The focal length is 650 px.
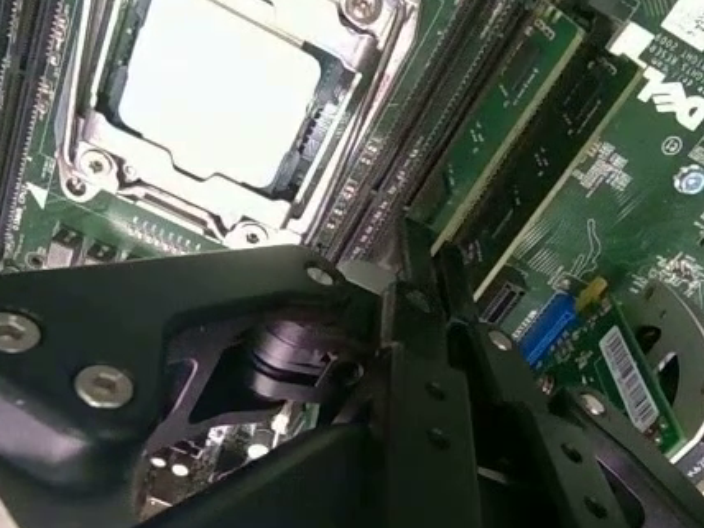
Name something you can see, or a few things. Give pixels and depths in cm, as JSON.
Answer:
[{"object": "processor", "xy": [216, 74], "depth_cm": 16.2}, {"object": "green memory stick", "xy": [507, 109], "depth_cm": 15.4}]

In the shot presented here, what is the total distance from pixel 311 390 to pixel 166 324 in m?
0.034

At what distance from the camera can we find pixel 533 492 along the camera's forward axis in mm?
88

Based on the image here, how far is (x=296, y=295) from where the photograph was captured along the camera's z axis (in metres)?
0.111

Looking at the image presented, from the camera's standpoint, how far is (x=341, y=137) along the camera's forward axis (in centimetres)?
17.2

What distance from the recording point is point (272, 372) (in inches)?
4.41

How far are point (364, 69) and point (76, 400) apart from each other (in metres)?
0.115

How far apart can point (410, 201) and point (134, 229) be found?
8.2cm

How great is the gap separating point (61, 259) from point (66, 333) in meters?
0.127

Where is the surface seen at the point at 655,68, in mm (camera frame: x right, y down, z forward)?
(75, -48, 160)

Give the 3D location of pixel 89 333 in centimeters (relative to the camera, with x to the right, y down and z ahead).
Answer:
(-3.2, 0.9, 8.0)

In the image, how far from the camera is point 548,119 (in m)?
0.161

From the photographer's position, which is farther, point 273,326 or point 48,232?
point 48,232

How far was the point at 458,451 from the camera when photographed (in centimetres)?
8.4

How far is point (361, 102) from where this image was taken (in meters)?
0.167

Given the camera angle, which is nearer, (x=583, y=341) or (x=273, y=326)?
(x=273, y=326)

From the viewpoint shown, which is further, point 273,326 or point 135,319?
point 273,326

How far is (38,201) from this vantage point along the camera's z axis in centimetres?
19.2
